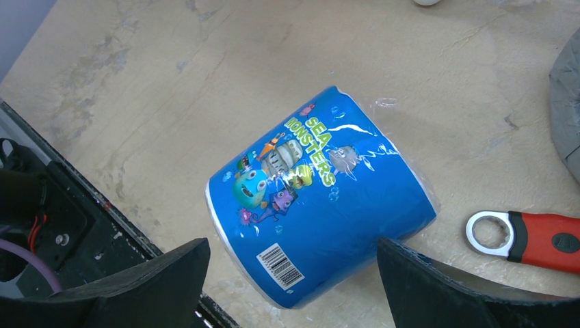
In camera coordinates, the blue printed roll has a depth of 150 mm.
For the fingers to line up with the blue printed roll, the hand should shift 14 mm to the right.
